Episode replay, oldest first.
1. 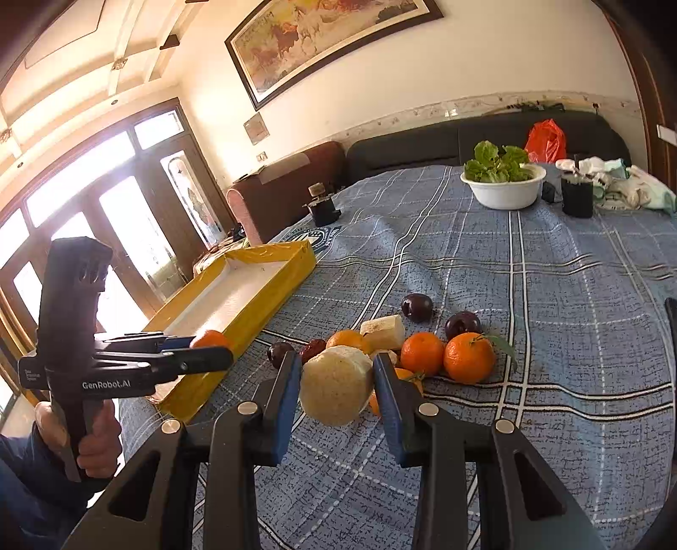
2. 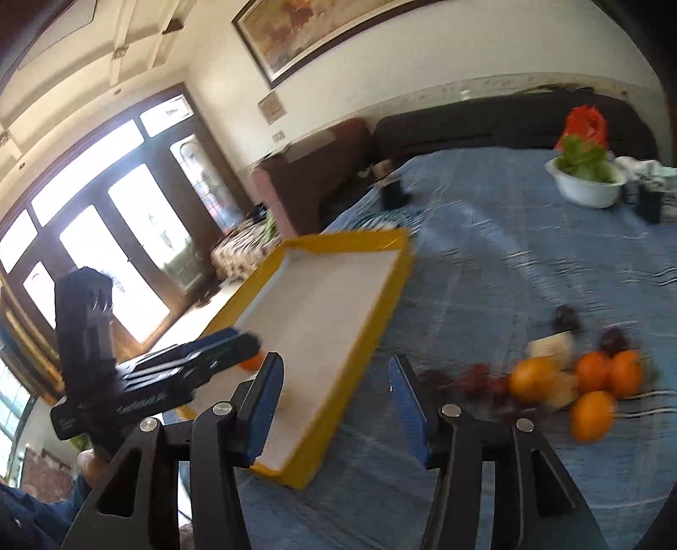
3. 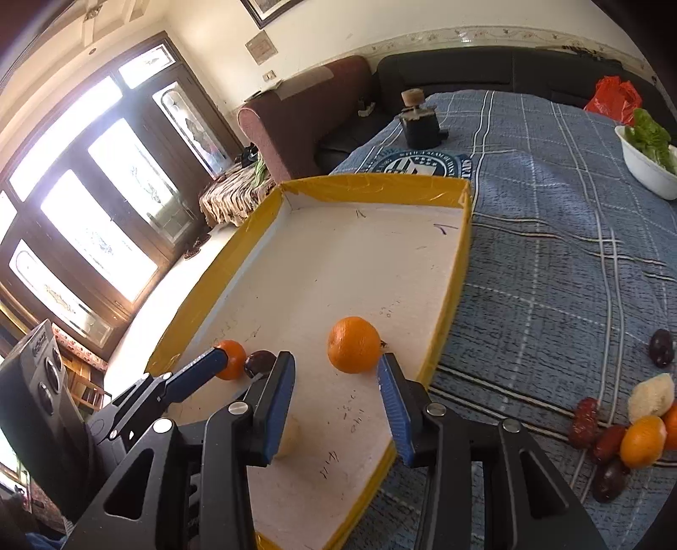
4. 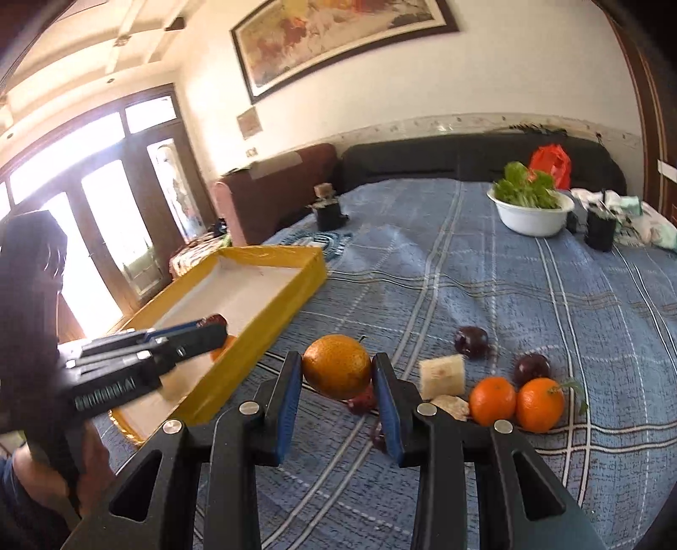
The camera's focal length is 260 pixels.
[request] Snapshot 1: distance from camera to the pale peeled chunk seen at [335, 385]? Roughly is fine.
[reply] 0.1 metres
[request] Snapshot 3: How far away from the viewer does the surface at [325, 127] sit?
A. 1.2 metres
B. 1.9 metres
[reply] A. 1.2 metres
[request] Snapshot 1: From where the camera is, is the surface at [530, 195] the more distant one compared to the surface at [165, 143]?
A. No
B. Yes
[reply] A. No
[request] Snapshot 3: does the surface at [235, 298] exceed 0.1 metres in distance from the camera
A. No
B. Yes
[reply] B. Yes
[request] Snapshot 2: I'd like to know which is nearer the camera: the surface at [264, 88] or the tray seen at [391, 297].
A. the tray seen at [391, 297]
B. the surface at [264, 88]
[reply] A. the tray seen at [391, 297]
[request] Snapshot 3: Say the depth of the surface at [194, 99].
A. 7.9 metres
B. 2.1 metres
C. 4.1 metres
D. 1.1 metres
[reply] B. 2.1 metres
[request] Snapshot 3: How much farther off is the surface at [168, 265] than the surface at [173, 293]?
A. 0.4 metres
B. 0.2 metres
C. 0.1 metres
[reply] A. 0.4 metres
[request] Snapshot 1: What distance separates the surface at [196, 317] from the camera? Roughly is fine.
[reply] 0.4 metres
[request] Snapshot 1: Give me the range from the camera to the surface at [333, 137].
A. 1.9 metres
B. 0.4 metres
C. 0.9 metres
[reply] A. 1.9 metres
